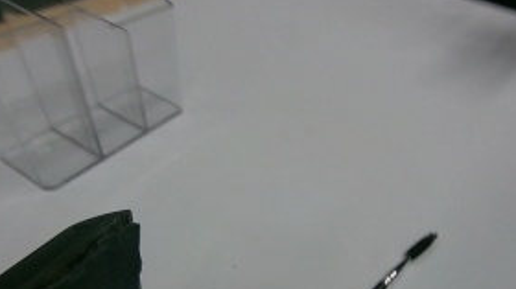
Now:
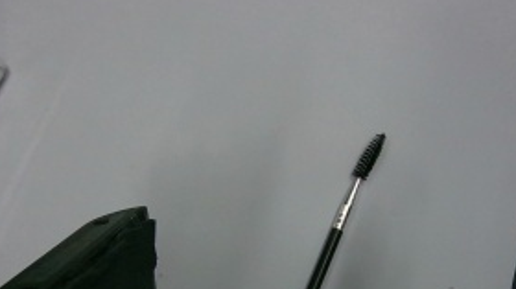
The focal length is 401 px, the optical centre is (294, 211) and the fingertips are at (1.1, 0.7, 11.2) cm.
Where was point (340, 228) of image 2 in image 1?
[386, 284]
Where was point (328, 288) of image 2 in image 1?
out of view
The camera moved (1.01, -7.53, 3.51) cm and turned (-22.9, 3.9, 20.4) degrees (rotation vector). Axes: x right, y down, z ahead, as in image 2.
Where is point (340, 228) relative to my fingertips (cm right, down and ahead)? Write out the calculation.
Same point in image 1: (386, 284)
Lens distortion: small
Corrected for the turn = (386, 284) rotated by (22.9, -3.9, -20.4) degrees = (351, 92)
Shift in y = 92 − 228 = -136 px
Pixels from centre = 92 − 211 = -119 px
Depth = (focal length × move down − pixels from centre × move ahead) ÷ shift = (401 × (-7.53) − (-119) × 3.51) ÷ (-136) = (-3019.53 − (-417.69)) ÷ (-136) = -2601.84 ÷ (-136) = 19.1 cm
Right of the camera = (x − centre x) × depth ÷ focal length = (340 − 294) × 19.1 ÷ 401 = 2.2 cm
Down from the camera = (y − centre y) × depth ÷ focal length = (228 − 211) × 19.1 ÷ 401 = 0.8 cm
From the fingertips = (right, down, depth) − fingertips = (2.2, 0.8, 19.1) − (1.1, 0.7, 11.2) = (1.1, 0.1, 7.9) cm
Between the fingers? no
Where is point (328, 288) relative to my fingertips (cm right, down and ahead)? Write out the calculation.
Same point in image 1: out of view, so can't triangulate
Depth by eye ≈ 18.7 cm
Right of the camera = (x − centre x) × depth ÷ focal length = (328 − 294) × 18.7 ÷ 401 = 1.6 cm
Down from the camera = (y − centre y) × depth ÷ focal length = (288 − 211) × 18.7 ÷ 401 = 3.6 cm
From the fingertips = (right, down, depth) − fingertips = (1.6, 3.6, 18.7) − (1.1, 0.7, 11.2) = (0.5, 2.9, 7.5) cm
Between the fingers? no
